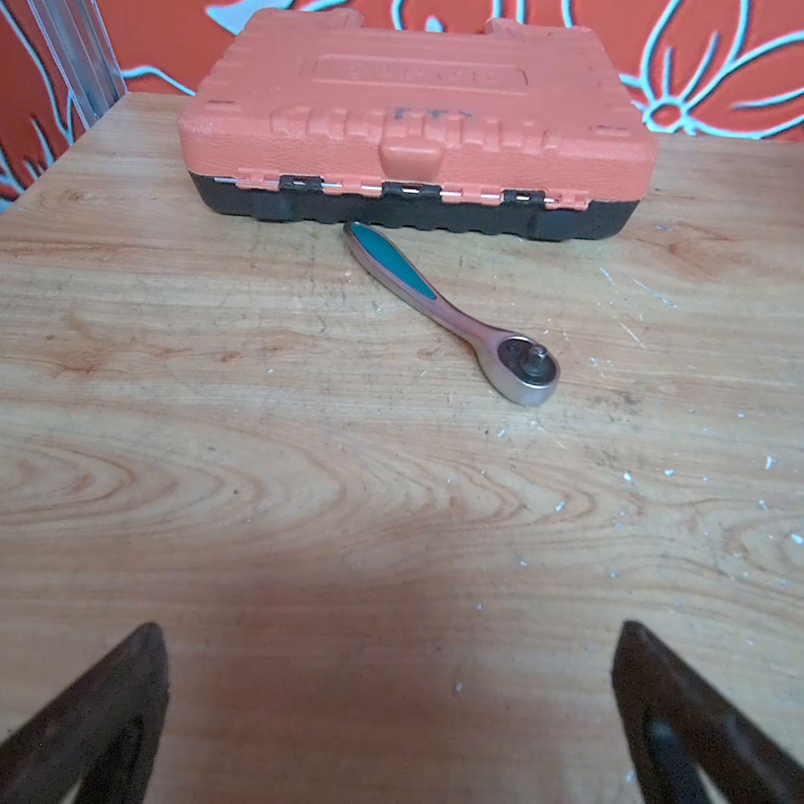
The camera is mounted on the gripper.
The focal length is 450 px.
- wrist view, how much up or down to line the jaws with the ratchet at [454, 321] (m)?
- 0.015 m up.
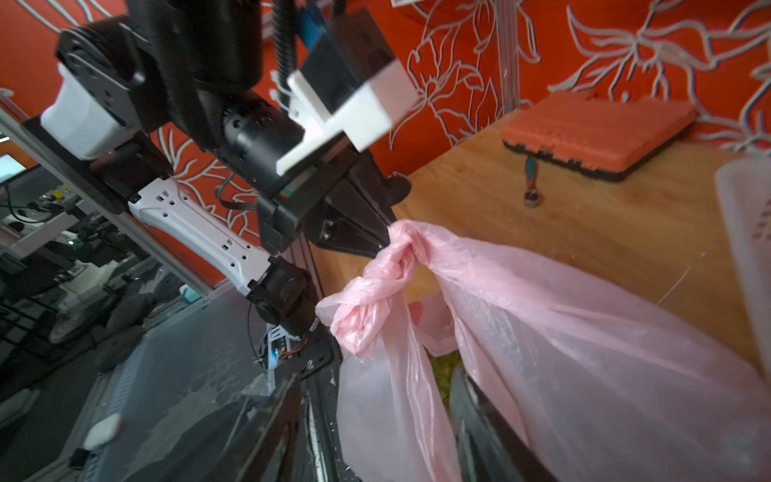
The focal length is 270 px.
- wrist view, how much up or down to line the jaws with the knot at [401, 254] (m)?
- 0.009 m up.
